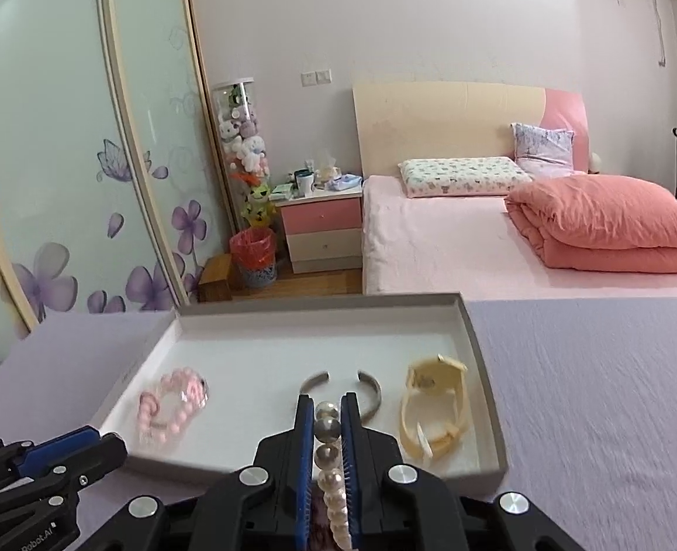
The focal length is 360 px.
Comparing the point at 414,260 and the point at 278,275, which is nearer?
the point at 414,260

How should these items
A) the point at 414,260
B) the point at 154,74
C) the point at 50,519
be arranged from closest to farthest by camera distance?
the point at 50,519 → the point at 414,260 → the point at 154,74

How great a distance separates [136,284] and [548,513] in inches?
58.35

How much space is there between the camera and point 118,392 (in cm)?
27.5

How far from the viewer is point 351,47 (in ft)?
5.767

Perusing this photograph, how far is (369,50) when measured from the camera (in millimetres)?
1757

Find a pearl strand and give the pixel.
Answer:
(331, 478)

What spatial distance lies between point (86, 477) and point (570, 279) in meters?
1.175

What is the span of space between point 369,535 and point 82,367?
17.71 inches

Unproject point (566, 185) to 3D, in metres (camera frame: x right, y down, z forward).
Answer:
(0.779, -0.329, 1.036)

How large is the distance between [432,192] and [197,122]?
1.341 m

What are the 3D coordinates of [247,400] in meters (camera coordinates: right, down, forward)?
(-0.078, 0.106, 0.290)

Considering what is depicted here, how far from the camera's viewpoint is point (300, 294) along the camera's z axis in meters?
1.853

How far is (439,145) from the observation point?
190.2cm

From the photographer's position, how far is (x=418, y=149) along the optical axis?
1.924 m

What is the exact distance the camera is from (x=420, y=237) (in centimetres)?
128.2

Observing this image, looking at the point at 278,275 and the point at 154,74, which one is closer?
the point at 154,74

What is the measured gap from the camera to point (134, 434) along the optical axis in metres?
0.257
